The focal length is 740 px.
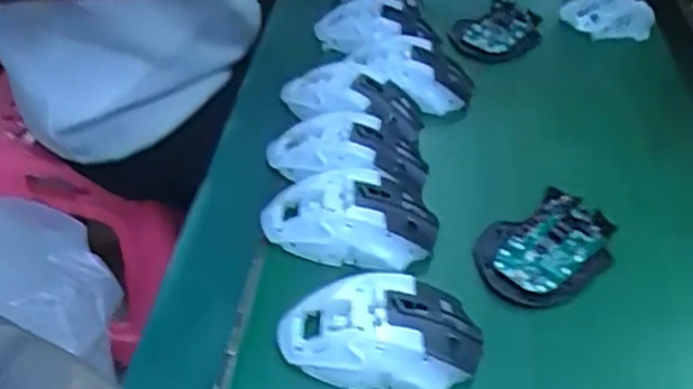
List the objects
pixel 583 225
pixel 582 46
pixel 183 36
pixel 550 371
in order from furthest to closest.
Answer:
pixel 582 46, pixel 183 36, pixel 583 225, pixel 550 371

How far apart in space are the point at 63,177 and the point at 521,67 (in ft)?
1.83

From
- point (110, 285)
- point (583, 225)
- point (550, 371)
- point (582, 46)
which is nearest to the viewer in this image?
point (550, 371)

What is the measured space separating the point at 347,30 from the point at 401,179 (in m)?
0.20

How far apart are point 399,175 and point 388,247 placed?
71 millimetres

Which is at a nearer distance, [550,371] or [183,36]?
[550,371]

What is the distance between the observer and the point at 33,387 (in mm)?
308

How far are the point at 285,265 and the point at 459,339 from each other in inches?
5.08

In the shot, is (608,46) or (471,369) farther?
(608,46)

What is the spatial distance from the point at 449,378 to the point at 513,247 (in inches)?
4.84

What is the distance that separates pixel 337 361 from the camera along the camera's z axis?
404mm

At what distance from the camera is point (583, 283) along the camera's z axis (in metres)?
0.50

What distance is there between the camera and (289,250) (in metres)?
0.48

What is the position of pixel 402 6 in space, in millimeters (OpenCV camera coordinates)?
(51, -170, 669)

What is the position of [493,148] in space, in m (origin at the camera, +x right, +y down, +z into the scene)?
(0.127, -0.040, 0.635)

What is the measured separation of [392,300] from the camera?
0.42 m

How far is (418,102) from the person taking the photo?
2.054ft

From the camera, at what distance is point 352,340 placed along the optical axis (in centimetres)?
40.3

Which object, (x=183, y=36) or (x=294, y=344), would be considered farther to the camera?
(x=183, y=36)

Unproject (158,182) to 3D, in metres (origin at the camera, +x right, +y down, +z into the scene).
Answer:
(-0.198, -0.013, 0.779)

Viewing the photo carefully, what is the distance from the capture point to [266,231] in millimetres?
482

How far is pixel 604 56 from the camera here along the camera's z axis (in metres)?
0.84

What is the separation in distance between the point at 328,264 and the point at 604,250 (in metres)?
0.20
